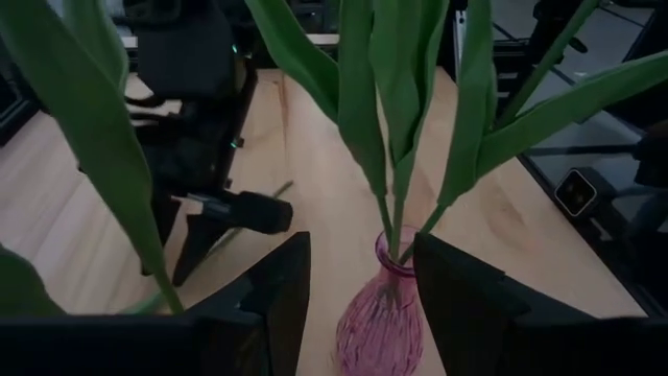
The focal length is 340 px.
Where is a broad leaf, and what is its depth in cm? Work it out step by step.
Location: (297, 56)
Endpoints: (281, 68), (311, 43)
Apparent span = √((311 − 281)² + (68 − 43)²) = 39 px
Physical span ≈ 1.5 cm
Distance = focal length × physical span ÷ apparent span = 340 × 1.5 ÷ 39 = 13.1 cm
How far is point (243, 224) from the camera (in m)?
0.278
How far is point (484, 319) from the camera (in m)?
0.065
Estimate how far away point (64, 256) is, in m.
0.345
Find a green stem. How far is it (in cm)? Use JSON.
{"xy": [379, 197], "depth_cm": 16.5}
